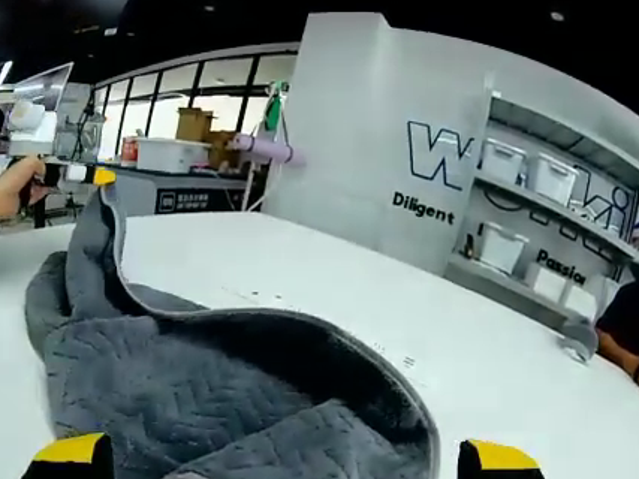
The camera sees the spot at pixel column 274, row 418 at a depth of 0.21 m.
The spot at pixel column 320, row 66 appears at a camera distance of 2.80 m.
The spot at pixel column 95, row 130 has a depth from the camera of 3.57 m.
